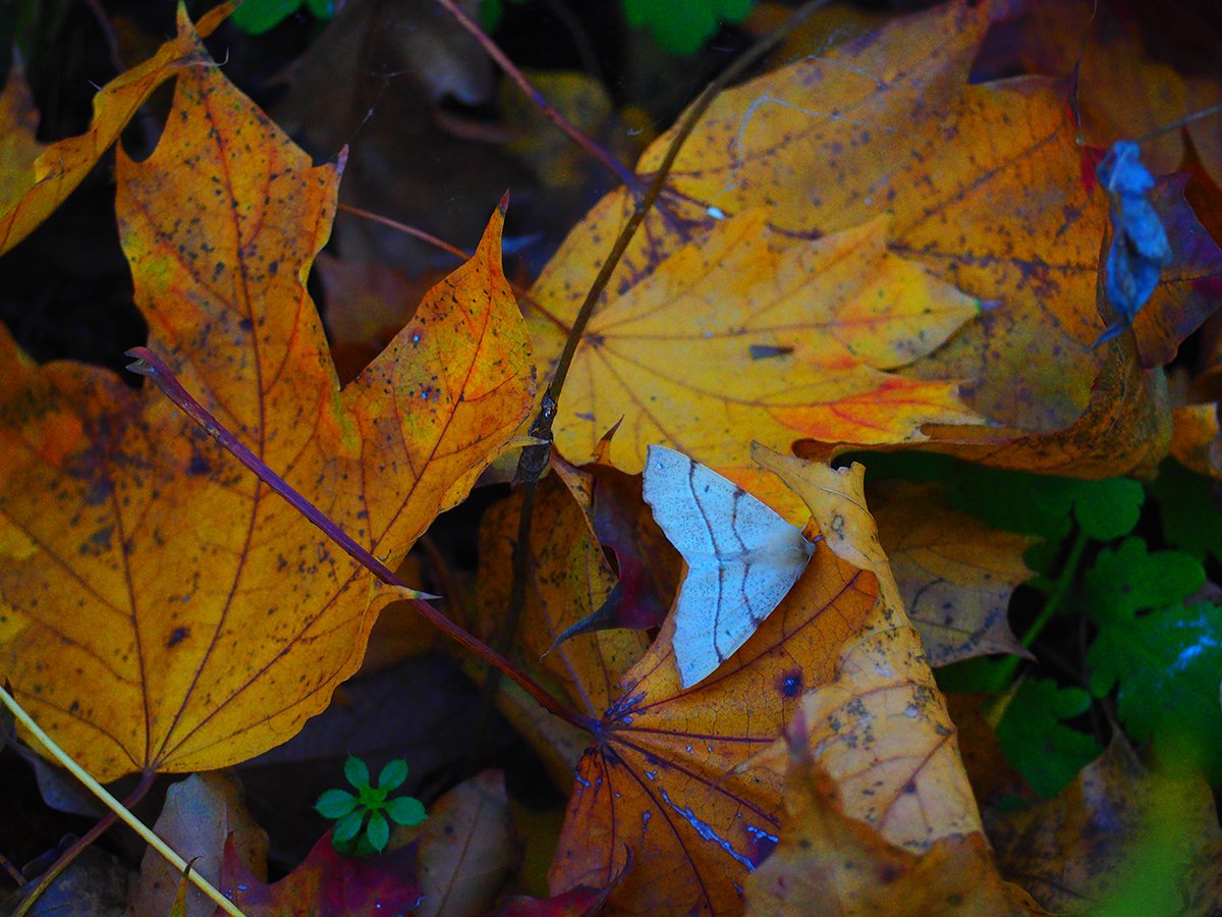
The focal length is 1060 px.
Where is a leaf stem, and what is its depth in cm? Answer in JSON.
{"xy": [332, 531], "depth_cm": 14.8}
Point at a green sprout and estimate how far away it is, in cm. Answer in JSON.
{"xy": [368, 808], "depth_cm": 16.5}
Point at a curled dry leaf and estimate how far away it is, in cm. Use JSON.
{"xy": [760, 343], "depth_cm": 19.1}
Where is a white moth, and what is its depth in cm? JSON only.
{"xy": [719, 558], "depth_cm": 15.0}
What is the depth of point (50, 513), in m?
0.168
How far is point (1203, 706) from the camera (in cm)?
18.1
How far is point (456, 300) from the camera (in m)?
0.155
